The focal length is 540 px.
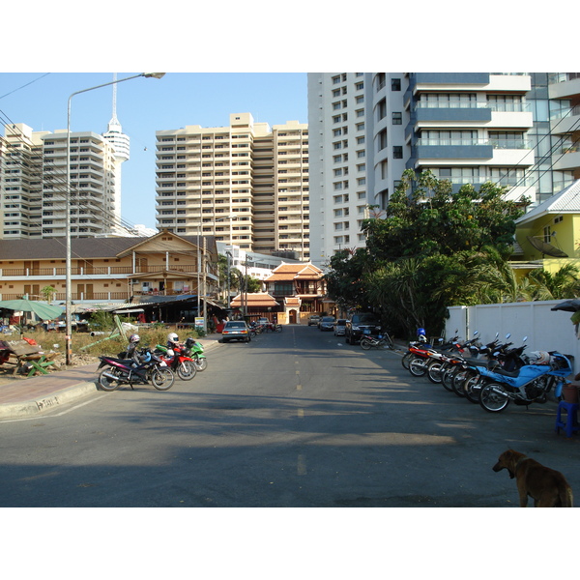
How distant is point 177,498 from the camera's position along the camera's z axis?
553 centimetres

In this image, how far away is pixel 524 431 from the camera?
884 centimetres

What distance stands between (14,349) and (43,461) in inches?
376

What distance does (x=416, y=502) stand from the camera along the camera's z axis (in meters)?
5.41

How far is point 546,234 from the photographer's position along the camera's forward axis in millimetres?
32438

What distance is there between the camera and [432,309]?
28969 mm

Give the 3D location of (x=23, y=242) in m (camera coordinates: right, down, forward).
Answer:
(-32.86, -5.90, 66.19)

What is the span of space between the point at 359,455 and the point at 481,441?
7.09ft

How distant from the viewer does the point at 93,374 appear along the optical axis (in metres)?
16.4

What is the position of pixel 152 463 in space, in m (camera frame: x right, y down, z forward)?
(-1.78, 2.25, 6.94)

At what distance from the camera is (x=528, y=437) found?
8406mm

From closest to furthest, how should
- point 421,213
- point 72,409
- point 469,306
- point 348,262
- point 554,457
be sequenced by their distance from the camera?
point 554,457 → point 72,409 → point 469,306 → point 421,213 → point 348,262

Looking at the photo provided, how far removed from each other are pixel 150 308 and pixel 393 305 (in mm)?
24266

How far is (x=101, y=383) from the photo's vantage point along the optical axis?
46.1ft

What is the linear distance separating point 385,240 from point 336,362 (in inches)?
562

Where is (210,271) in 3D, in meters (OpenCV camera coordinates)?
(-9.66, -2.28, 64.94)

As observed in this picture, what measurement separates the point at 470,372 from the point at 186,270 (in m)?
50.0

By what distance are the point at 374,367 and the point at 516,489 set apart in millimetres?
13262

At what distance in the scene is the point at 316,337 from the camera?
140 feet

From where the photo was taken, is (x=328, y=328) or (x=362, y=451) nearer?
(x=362, y=451)

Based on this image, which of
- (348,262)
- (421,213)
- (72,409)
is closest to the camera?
(72,409)

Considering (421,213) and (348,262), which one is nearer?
(421,213)
